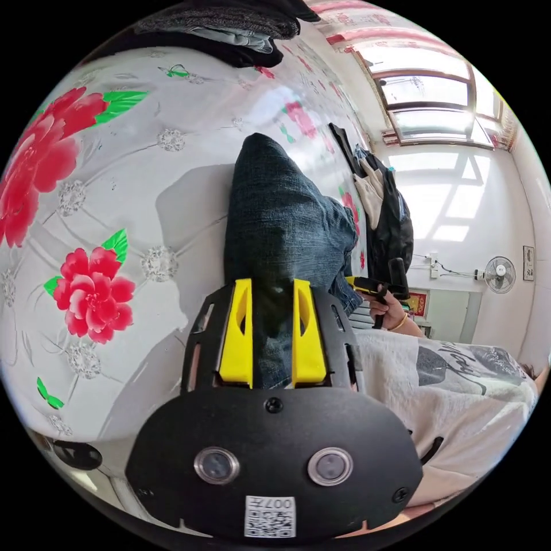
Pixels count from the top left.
I want to know how far the bed seen at column 143, row 229 is from the spot at pixel column 338, row 197. Use centimetres. Roughly is fine. Spell it out. -> fifty-four centimetres
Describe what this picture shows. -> A fisheye view shows a black gripper over folded dark blue denim on a floral-patterned surface, with a person nearby and a window and fan in the background.
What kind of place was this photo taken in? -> A sunlit room indoors
how far apart the spot at pixel column 185, row 220 and the spot at pixel column 172, row 179
Use centimetres. Roughly is fine. Spell it out. -> five centimetres
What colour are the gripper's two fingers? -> Bright yellow
